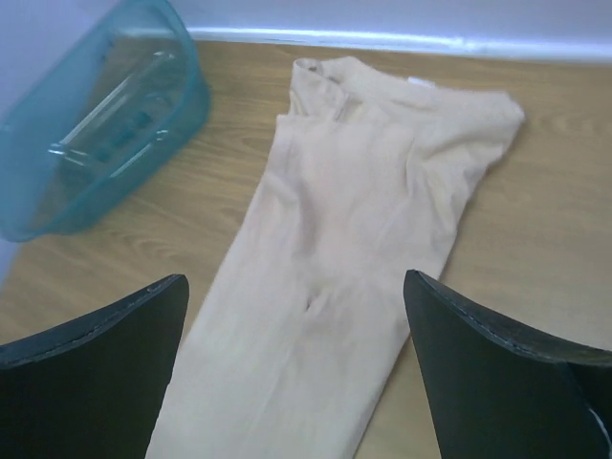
how far is the tan cloth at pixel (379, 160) away from the gripper tips
I need it in m. Format: JSON
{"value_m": 0.260}
